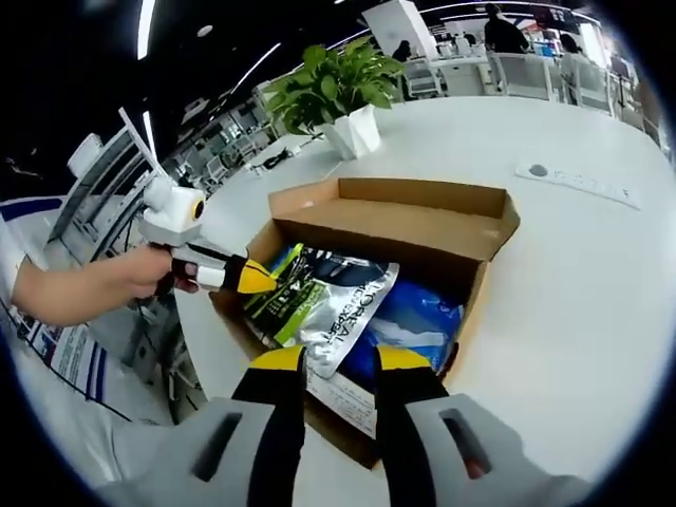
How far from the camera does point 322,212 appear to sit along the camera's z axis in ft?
1.052

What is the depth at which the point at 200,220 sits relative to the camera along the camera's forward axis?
243mm

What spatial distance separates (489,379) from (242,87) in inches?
279.76

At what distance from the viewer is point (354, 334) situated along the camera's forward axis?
0.172m

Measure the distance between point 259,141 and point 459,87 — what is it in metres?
4.817

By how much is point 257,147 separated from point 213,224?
5.234m

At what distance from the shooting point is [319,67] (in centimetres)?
39.1

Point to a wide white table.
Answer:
[592,265]

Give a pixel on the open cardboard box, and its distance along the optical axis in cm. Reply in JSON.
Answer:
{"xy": [423, 227], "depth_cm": 21.6}

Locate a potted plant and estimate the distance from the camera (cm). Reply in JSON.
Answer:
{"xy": [333, 90], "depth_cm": 38.0}

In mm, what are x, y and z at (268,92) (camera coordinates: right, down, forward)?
(-178, -400, 438)

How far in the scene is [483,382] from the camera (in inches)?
5.59

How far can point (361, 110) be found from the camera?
47.1 cm

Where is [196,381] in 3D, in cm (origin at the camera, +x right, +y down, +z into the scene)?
(-111.3, 102.8, 125.0)

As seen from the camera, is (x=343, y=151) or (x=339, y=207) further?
(x=343, y=151)

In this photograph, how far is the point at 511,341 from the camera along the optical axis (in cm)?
15.1

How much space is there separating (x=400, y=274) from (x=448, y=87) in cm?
309.2

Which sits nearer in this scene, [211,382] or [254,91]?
[211,382]

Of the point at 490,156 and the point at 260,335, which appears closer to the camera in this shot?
the point at 260,335

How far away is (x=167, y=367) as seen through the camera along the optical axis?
124.0 cm
